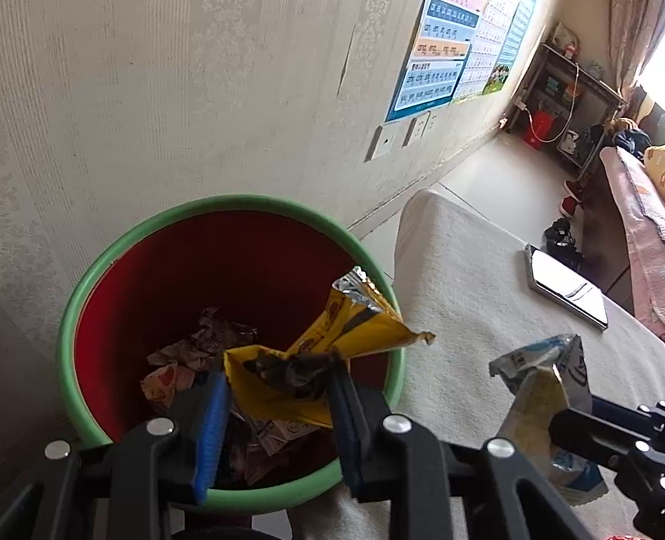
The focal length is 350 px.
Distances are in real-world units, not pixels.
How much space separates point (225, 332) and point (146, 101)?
252 millimetres

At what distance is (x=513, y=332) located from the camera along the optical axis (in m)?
0.322

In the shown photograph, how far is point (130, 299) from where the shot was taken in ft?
0.890

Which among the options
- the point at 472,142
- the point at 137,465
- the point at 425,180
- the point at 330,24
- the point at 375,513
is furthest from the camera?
the point at 472,142

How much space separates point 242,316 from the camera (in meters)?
0.396

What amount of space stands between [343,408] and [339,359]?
0.067 ft

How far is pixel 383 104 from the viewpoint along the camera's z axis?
624mm

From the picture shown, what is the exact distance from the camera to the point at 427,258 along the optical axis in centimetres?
35.5

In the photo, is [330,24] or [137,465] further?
[330,24]

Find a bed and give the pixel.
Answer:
(655, 233)

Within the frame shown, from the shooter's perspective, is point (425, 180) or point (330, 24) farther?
point (425, 180)

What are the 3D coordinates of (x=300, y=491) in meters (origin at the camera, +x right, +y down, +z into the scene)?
(-0.013, 0.118, 0.159)

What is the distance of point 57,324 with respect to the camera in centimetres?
32.2

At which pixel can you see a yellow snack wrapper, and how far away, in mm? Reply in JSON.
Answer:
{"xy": [341, 324], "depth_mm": 115}

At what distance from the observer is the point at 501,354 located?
0.300 meters

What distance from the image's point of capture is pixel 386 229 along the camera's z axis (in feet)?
3.553

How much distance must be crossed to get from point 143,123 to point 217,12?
12.9cm

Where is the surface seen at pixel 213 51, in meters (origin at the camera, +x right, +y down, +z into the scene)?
(-0.107, -0.214, 0.278)

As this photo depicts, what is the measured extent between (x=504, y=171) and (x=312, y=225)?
1.748 meters
